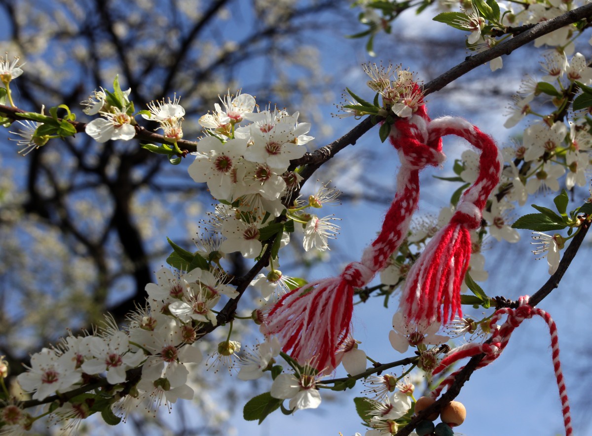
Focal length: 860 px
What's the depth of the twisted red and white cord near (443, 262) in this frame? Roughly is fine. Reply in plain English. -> It's roughly 33 cm from the lens.
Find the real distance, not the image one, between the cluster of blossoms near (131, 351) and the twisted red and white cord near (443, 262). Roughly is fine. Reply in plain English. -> Somewhere around 13 cm.
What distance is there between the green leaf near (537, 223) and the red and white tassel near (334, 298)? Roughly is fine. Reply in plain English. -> Around 10 cm.
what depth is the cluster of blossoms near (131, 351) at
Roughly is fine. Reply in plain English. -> Estimated at 34 cm.
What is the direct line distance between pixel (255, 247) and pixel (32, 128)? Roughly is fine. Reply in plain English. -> Looks like 10 cm.
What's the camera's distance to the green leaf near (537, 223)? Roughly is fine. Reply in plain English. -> Its depth is about 36 cm.
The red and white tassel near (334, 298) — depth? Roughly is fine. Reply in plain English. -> It's 34 cm away.
